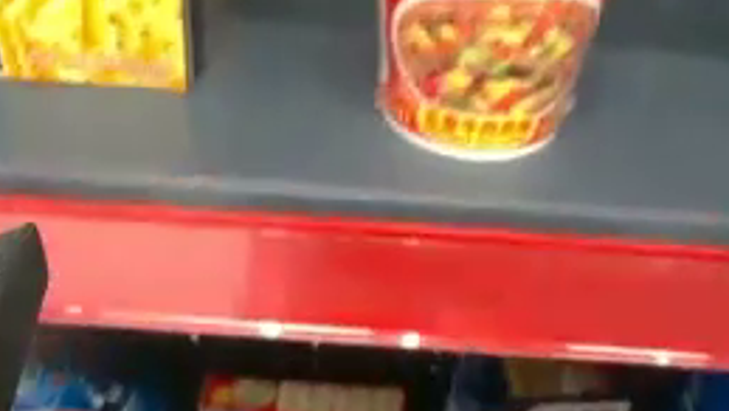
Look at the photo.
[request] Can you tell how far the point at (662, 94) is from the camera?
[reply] 378 mm.
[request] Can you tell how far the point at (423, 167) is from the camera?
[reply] 318 mm.
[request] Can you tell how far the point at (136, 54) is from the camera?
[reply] 336 mm.
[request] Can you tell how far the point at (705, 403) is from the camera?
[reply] 651 mm.
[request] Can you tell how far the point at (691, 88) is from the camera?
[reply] 384 mm.
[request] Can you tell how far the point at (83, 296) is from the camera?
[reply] 294 mm.
